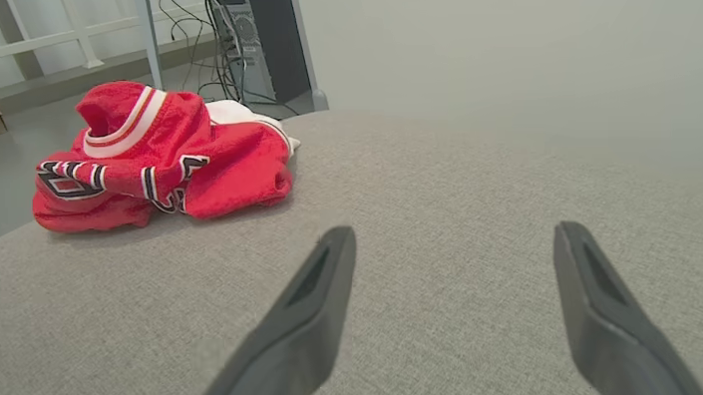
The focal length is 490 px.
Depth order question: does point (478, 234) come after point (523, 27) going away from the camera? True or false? false
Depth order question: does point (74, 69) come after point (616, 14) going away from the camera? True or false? true
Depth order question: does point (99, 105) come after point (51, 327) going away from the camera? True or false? true
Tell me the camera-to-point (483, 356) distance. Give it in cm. 22.0 cm
